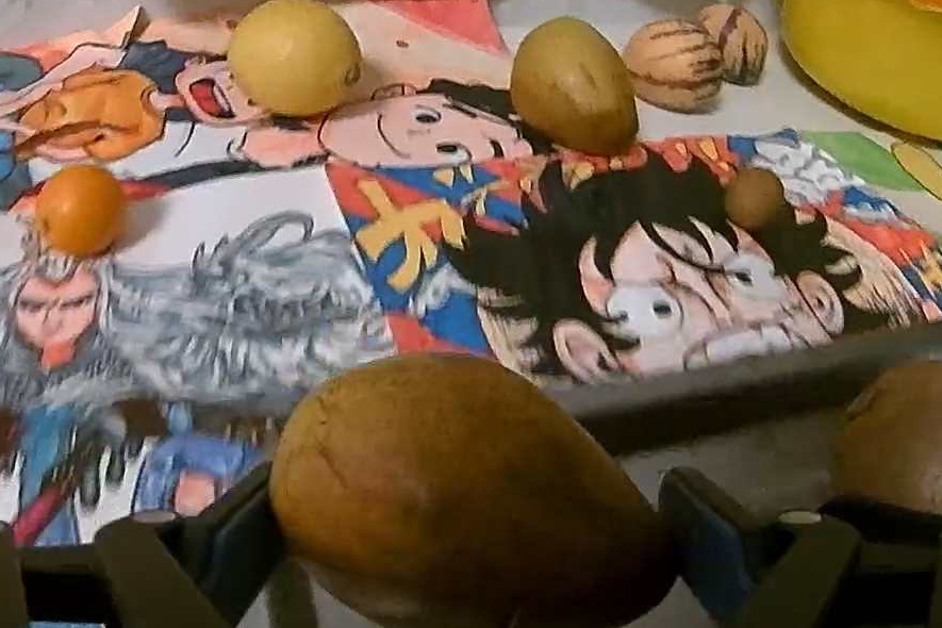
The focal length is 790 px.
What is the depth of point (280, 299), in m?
0.262
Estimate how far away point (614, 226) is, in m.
0.321
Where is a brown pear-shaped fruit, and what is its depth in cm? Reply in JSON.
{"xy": [459, 486], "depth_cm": 11.7}
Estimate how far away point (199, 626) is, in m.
0.072
